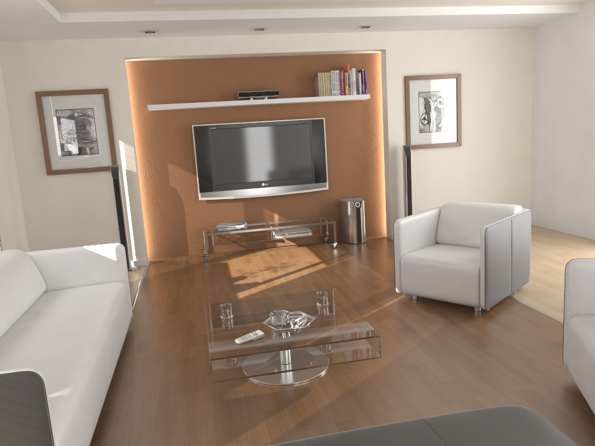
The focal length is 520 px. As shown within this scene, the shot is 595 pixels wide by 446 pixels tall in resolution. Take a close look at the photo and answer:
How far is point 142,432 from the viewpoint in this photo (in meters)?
2.49

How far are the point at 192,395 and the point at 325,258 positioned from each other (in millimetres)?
3062

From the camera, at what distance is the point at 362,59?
20.8 ft

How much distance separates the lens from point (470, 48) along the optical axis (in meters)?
6.35

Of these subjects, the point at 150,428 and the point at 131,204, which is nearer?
the point at 150,428

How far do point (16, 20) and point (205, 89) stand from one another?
6.80ft

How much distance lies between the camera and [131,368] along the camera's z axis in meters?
3.22

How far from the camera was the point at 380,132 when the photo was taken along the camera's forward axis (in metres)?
6.54

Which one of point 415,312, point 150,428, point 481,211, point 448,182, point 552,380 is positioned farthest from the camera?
point 448,182

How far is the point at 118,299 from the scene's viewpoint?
3.44 meters

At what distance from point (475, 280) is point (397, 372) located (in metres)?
1.11

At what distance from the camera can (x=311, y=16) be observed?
5125 mm

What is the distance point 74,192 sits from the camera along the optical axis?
5.68 meters

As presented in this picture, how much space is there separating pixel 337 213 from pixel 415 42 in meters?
2.28

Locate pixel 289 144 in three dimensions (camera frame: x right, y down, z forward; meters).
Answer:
(-0.10, -0.95, 6.24)

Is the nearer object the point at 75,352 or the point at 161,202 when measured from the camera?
the point at 75,352

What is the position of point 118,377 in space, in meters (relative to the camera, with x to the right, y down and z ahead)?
(-1.08, 0.93, 3.10)

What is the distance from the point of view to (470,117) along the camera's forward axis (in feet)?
21.3

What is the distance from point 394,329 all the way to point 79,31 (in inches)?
163

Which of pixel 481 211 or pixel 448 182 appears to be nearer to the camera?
pixel 481 211

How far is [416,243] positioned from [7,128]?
14.2 ft

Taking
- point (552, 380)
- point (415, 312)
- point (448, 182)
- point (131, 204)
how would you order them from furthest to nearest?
point (448, 182) → point (131, 204) → point (415, 312) → point (552, 380)

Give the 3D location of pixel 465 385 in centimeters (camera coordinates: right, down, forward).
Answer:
(89, 87, 275)
